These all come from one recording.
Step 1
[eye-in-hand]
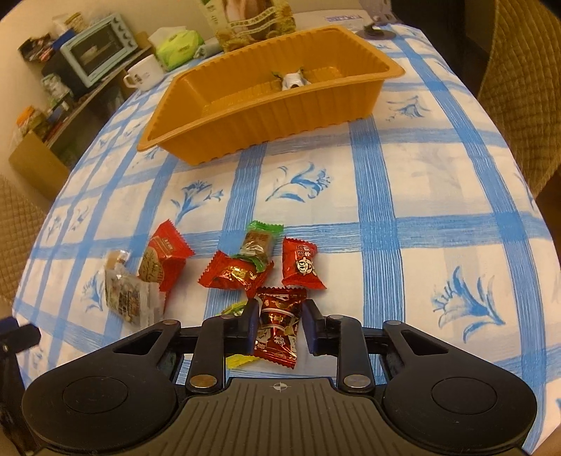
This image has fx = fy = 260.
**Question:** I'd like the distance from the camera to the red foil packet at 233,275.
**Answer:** 17.9 cm

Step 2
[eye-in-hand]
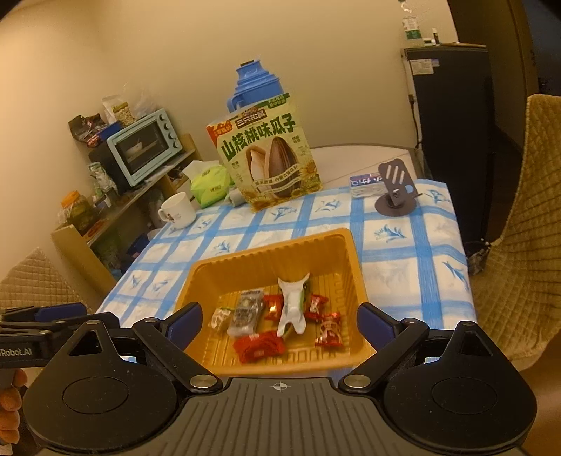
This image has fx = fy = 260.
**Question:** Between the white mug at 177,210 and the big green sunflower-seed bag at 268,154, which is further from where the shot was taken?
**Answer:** the white mug

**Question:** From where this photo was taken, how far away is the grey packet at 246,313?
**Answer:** 37.7 cm

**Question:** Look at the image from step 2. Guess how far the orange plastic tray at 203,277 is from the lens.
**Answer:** 44.0 cm

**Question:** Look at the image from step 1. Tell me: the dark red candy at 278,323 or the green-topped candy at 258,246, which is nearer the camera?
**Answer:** the dark red candy

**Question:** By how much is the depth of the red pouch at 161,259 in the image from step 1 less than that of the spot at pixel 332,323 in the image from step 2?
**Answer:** 13.4 cm

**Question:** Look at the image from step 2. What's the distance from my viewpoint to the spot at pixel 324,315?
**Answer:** 34.1 cm

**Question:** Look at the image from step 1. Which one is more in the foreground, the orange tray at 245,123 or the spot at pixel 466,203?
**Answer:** the spot at pixel 466,203

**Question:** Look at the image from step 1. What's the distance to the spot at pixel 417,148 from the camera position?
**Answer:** 21.4 cm

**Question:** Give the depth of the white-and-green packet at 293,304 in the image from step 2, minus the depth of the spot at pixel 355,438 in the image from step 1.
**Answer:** 32.1 cm

